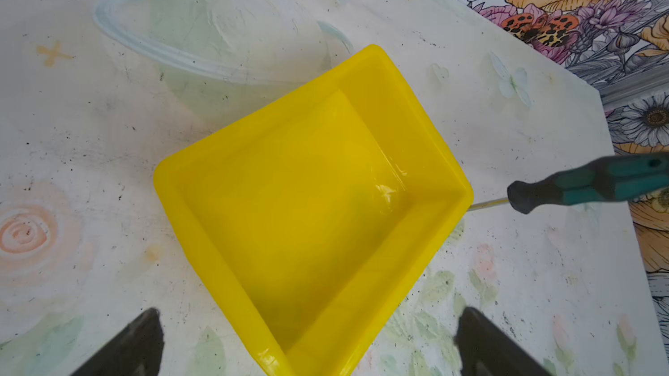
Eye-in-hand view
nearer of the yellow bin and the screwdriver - The screwdriver
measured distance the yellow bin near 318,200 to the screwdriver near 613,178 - 0.226 metres
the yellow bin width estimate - 0.172 metres
